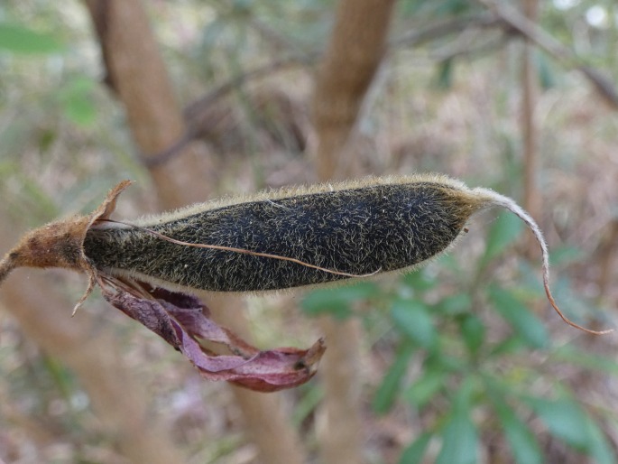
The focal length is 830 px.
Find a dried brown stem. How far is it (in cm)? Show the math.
Pixel: (544, 251)
Opposite edges: (483, 188), (591, 334)
Span in pixels = sqrt((591 - 483)^2 + (334 - 188)^2) = 182 px
Real span ≈ 2.0 cm
Distance = focal length * real span / span in pixels = 830 * 2.0 / 182 = 9.1 cm
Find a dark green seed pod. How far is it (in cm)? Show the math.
Pixel: (292, 234)
Opposite edges: (92, 261), (484, 201)
Span in pixels = sqrt((484 - 92)^2 + (261 - 201)^2) = 397 px
Real span ≈ 4.4 cm
Distance = focal length * real span / span in pixels = 830 * 4.4 / 397 = 9.2 cm
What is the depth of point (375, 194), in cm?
9.2
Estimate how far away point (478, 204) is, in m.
0.091
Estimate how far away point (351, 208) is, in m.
0.091
